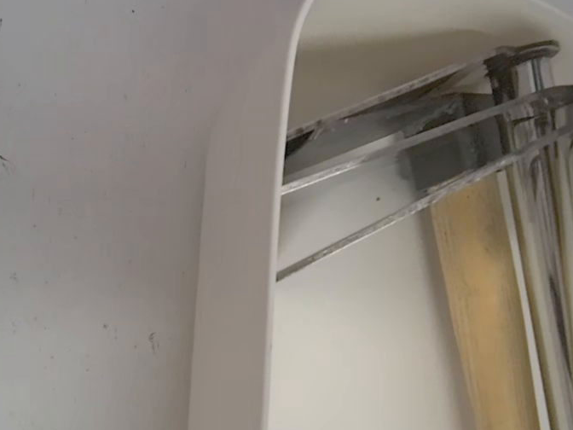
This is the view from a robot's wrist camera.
The image puts the point at [500, 136] at a depth of 24.9 centimetres.
The distance from the camera to the point at [494, 316] comes out to 26.7 centimetres.
The depth of the point at [480, 290] is 27.3 centimetres.
In camera coordinates, the point at [37, 178] has a depth of 19.9 centimetres.
The camera is separated from the point at [516, 295] by 25.7 centimetres.
In camera coordinates, the point at [551, 353] has a depth of 24.6 centimetres.
The estimated depth of the point at [201, 27] from the camera is 25.6 centimetres.
